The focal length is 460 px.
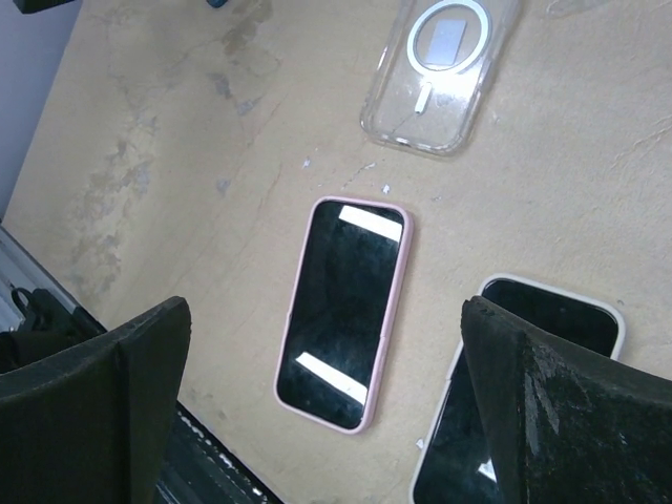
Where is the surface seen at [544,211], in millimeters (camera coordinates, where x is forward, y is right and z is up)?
(260, 119, 23)

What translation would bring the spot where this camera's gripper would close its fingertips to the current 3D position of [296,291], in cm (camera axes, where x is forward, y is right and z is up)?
(17.2, -2.5, -1.0)

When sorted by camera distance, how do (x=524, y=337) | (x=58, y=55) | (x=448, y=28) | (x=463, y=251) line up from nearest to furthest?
(x=524, y=337), (x=463, y=251), (x=448, y=28), (x=58, y=55)

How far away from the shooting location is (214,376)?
36.5cm

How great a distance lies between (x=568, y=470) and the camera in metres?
0.08

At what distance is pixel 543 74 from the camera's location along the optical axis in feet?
0.89

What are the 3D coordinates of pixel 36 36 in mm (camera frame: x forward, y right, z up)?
(543, -361, 260)

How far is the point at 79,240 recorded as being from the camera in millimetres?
482

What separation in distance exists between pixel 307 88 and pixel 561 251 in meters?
0.22

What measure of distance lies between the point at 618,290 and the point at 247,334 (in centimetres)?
25.0

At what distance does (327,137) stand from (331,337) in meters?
0.15

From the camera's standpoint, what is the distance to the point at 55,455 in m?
0.07

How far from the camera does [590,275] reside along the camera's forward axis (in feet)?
0.80

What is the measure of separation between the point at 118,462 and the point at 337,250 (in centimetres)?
22.4

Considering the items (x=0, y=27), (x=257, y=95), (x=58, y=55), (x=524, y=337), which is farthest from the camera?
(x=58, y=55)

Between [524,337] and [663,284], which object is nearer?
[524,337]

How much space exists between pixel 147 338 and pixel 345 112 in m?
0.26

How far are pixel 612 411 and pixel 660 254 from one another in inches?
7.95

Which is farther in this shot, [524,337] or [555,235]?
[555,235]

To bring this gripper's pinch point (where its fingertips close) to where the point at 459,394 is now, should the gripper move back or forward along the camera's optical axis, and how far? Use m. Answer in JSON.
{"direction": "forward", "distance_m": 0.116}

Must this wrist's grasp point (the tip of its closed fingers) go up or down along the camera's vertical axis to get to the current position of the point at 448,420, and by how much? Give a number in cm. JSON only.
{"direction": "down", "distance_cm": 8.1}

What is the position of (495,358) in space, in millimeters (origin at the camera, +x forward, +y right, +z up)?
(120, 42, -28)

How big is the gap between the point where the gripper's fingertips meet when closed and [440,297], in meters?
0.15

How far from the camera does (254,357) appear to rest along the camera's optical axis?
1.140 ft

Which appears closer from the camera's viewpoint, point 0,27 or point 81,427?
point 81,427

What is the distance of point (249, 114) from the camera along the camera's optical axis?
0.38 metres

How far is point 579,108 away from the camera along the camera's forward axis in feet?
0.85
